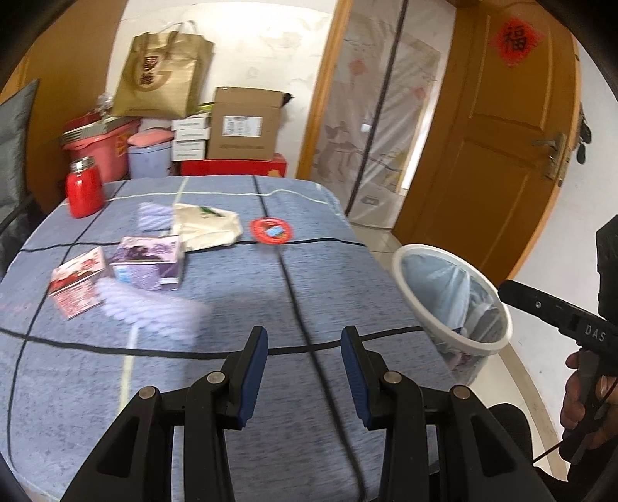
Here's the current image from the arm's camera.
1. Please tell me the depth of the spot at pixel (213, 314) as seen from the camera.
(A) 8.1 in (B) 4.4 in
A
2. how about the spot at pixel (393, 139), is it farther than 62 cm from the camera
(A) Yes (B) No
A
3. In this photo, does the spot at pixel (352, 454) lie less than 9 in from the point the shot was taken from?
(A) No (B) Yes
B
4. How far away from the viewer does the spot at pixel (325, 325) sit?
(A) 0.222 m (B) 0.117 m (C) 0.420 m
A
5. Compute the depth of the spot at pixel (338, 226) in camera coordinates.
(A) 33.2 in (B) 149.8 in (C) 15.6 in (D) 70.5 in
C
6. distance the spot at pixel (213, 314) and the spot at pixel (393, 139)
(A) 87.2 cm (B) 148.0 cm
B
